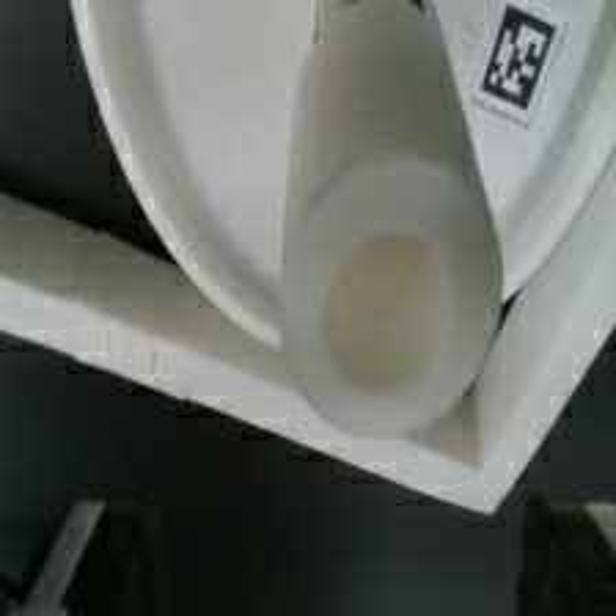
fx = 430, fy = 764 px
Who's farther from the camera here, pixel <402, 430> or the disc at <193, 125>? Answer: It's the disc at <193, 125>.
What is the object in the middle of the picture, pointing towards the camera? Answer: It is a white cylinder with a round recess or opening in its end.
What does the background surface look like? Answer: It is a plain, dark grey or black surface.
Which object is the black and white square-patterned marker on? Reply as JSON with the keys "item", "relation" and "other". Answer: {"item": "black and white marker", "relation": "on", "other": "round white rimmed object"}
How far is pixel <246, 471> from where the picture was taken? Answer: That's 28.4 centimeters.
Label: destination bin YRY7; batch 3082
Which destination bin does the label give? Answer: Bin YRY7
